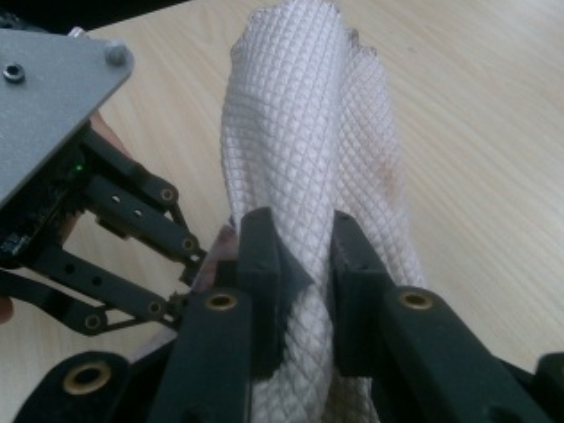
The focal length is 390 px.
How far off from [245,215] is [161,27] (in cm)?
34.9

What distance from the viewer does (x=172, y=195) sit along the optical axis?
16.2cm

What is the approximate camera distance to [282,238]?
88 millimetres

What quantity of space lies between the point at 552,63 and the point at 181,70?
1.050 ft

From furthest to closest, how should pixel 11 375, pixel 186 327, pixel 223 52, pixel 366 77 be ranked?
pixel 223 52 > pixel 11 375 > pixel 366 77 > pixel 186 327

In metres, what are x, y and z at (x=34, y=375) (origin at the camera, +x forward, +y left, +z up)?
(0.198, 0.132, -0.088)

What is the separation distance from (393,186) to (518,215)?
17.6 cm

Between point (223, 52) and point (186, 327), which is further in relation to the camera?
point (223, 52)

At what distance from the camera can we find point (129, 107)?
311mm

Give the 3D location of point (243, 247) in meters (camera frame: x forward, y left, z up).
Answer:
(0.081, 0.008, -0.008)

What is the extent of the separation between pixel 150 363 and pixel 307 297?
1.33 inches

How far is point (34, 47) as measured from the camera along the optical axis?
0.309 feet

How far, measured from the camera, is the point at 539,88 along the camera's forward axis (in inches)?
12.90

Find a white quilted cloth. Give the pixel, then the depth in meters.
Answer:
(318, 150), 0.094 meters

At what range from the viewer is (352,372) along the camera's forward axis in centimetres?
8.0

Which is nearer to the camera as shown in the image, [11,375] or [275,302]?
[275,302]

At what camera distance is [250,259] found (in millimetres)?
77

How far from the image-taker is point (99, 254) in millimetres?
238
